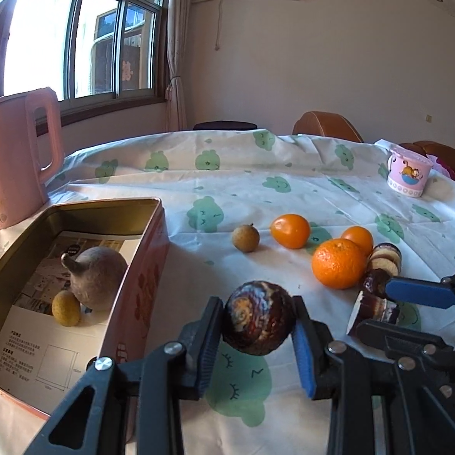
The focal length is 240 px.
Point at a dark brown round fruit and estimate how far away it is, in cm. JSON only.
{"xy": [258, 317], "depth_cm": 9.5}
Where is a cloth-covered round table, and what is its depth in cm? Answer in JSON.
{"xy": [262, 181], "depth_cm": 38.1}
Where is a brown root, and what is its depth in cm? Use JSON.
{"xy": [96, 277], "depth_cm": 12.9}
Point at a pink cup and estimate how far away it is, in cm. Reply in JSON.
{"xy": [408, 175], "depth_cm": 38.8}
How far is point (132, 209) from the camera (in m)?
0.21
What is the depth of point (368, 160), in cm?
47.2
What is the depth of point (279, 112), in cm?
220.6
